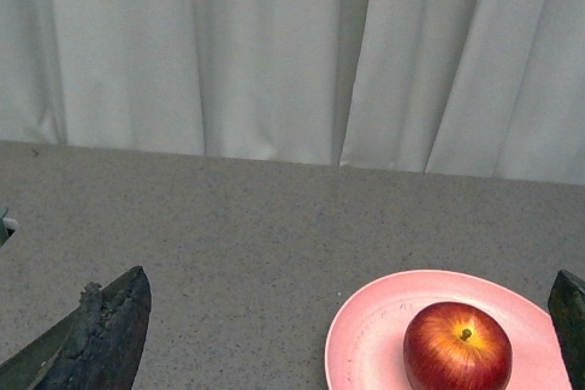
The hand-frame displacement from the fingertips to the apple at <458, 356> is 10.3 cm to the right, 20.5 cm down and 16.2 cm forward.
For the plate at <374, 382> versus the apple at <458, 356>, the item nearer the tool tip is the apple.
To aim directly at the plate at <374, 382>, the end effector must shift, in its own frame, down.
